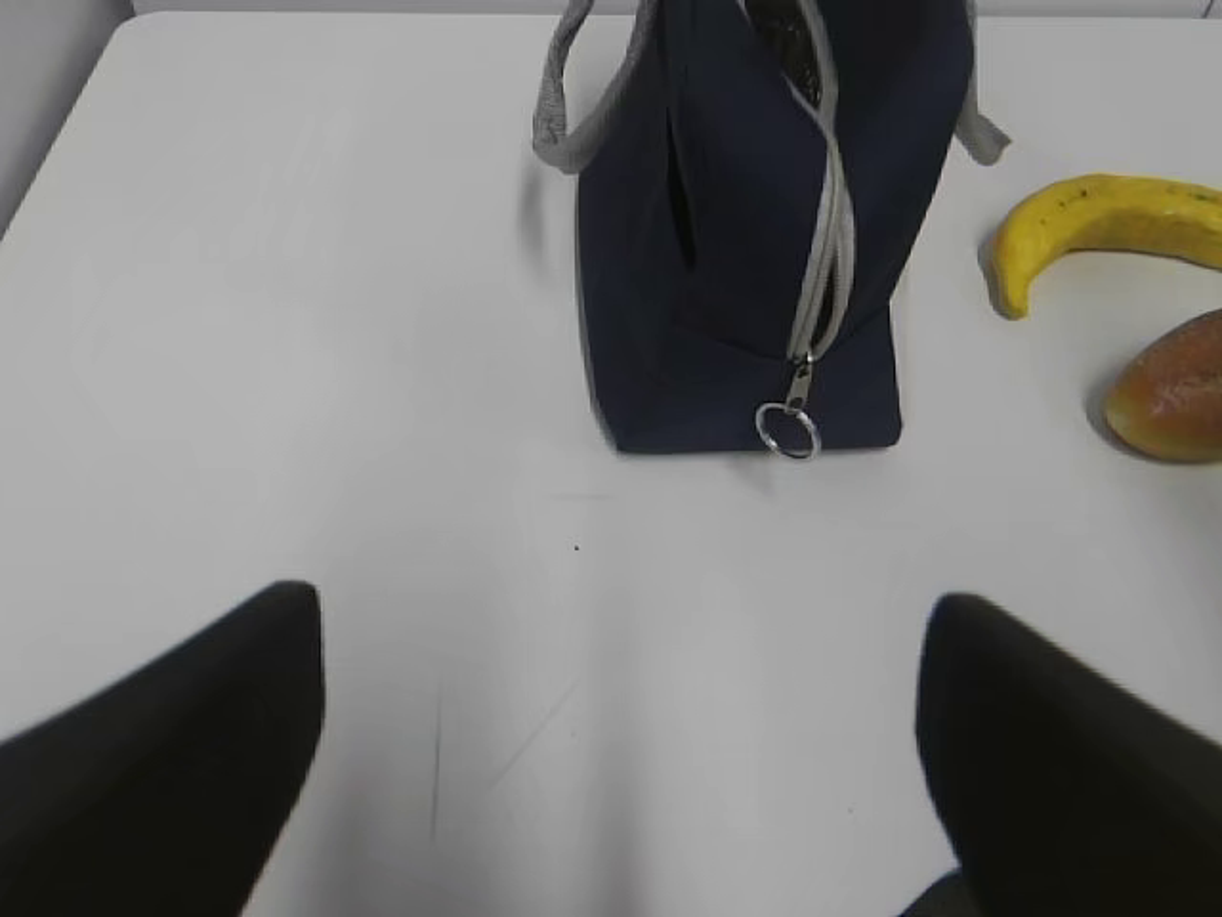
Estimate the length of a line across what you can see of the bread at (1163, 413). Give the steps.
Real span ≈ 5.6 cm
Endpoints: (1163, 337), (1163, 459)
Span in the image = 459 − 337 = 122 px
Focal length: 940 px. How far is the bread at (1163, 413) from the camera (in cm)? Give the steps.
Depth = focal length × real span / span in the image = 940 × 5.6 / 122 = 43.1 cm
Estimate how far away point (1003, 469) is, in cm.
44.1
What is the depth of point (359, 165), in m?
0.584
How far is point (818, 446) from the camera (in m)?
0.417
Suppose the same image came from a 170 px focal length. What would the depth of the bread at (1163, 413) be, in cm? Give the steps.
Depth = focal length × real span / span in the image = 170 × 5.6 / 122 = 7.8 cm
